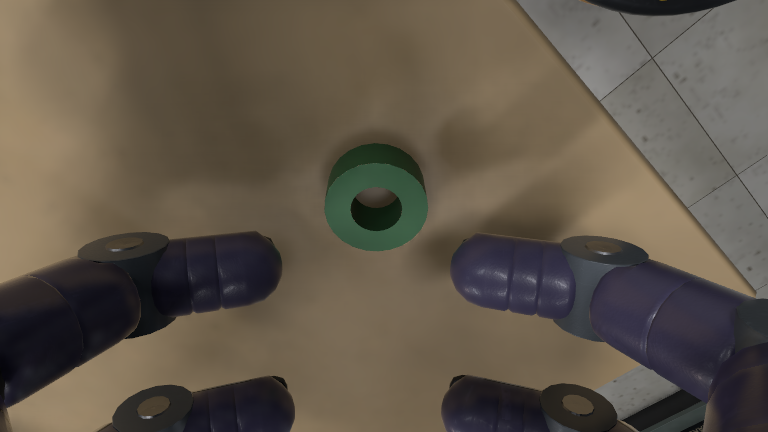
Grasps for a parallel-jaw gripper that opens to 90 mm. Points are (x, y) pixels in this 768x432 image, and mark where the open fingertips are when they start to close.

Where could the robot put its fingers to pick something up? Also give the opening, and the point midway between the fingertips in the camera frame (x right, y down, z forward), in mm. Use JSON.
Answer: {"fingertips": [[292, 191], [460, 190]], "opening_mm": 55, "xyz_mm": [-2, -8, 155]}

